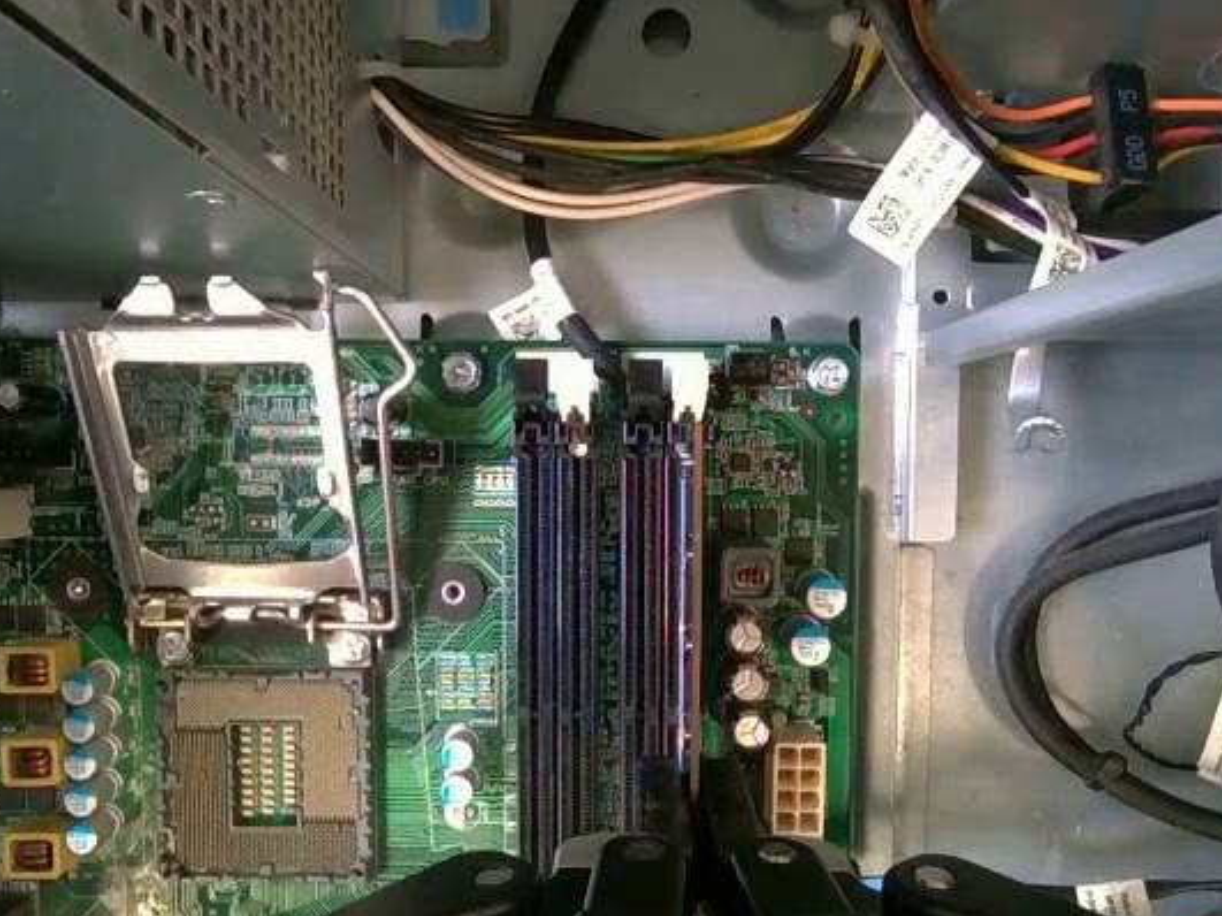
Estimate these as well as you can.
1. Grasp planning: width of the empty processor socket? Answer in centimetres. Leave out the unit.
3.8
2. Estimate how far from the lens the motherboard is. Answer in centimetres. Leave out the unit.
18.1
3. Range to the empty processor socket? Answer in centimetres. Leave out the unit.
18.2
